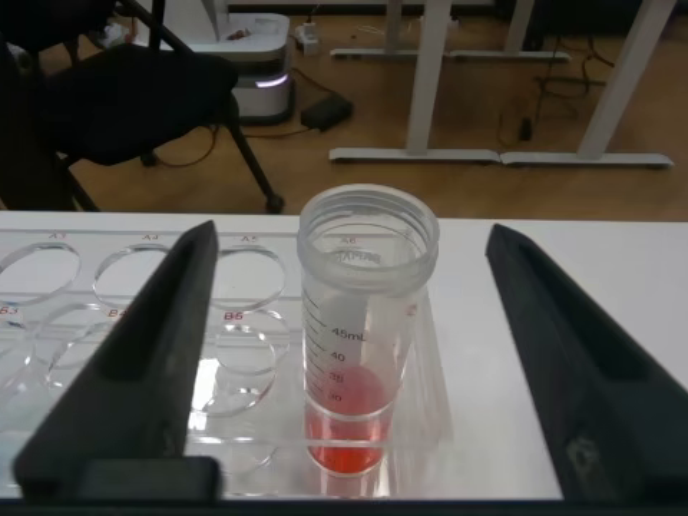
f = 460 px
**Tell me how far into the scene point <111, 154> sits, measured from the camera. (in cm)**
It's roughly 86.0 cm from the lens.

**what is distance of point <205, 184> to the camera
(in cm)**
Maybe 151.4 cm.

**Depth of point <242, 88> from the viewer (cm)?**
Estimated at 167.7 cm.

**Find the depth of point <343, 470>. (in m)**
The camera is 0.154 m from point <343, 470>.

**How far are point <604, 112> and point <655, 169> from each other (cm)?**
approx 33.2 cm

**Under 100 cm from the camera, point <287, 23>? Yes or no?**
no

